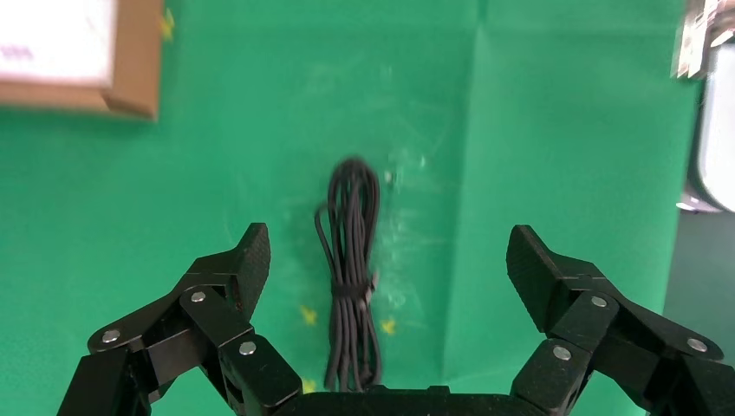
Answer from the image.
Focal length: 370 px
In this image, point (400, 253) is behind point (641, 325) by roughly 18 cm.
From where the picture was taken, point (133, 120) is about 28 cm away.
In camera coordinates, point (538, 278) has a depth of 13 cm.
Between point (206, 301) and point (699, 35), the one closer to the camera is point (206, 301).
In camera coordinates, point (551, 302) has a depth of 12 cm.
